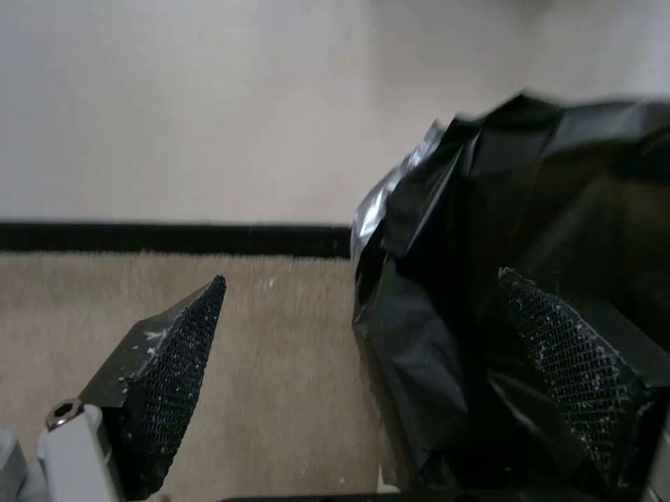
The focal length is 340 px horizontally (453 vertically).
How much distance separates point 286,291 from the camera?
543 mm

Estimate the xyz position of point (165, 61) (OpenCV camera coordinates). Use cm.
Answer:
(-22.3, -19.2, 44.2)

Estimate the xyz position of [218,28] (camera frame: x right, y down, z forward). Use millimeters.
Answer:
(-146, -212, 420)

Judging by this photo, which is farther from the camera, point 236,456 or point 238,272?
point 238,272

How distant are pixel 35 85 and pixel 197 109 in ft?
0.729

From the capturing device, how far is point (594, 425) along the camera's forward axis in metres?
0.082

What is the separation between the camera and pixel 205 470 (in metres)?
0.425

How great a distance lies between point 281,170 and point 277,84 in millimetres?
102

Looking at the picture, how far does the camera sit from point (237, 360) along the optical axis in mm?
498

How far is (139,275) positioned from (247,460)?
0.298 metres

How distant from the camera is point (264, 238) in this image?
0.589m

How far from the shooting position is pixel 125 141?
1.665ft

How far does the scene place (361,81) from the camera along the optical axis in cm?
45.0

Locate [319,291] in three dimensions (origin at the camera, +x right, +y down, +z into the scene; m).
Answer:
(-0.023, 0.044, 0.545)

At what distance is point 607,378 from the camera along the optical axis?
0.078 m

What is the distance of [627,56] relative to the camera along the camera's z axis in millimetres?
425

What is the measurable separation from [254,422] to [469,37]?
0.466 metres

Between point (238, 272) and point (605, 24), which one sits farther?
point (238, 272)

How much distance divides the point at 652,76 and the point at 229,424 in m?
0.654

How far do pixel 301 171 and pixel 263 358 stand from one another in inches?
8.60

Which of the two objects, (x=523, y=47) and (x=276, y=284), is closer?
(x=523, y=47)
